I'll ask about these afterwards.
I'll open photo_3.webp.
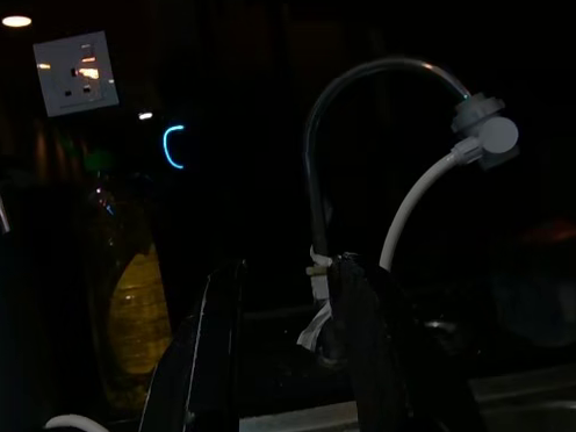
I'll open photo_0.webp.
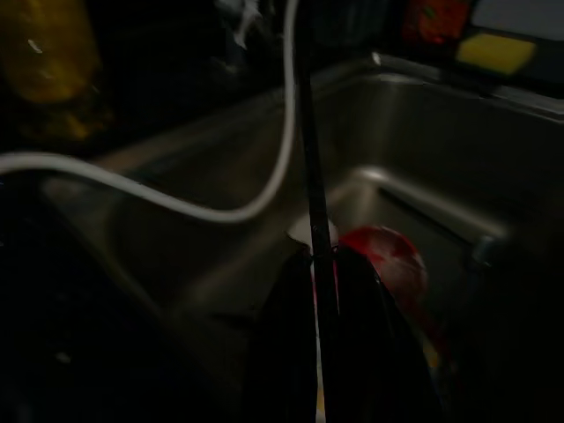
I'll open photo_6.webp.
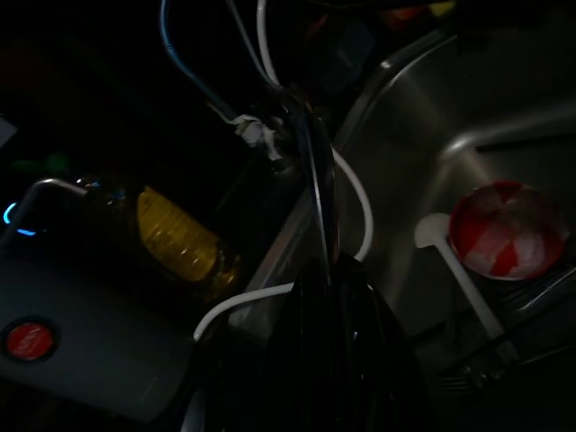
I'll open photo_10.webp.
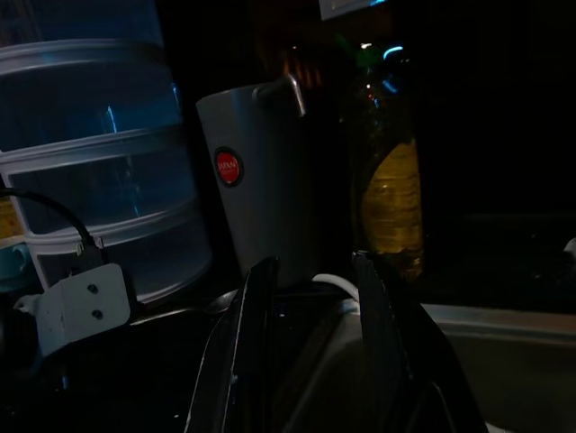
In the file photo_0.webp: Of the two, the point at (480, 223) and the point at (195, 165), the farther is the point at (480, 223).
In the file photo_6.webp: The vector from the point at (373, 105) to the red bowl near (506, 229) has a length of 26.9 centimeters.
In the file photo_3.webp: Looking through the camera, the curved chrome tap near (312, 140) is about 44.4 centimeters away.
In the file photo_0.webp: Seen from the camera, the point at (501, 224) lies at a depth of 52.9 centimeters.
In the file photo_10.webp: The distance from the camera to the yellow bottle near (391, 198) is 40.7 centimeters.
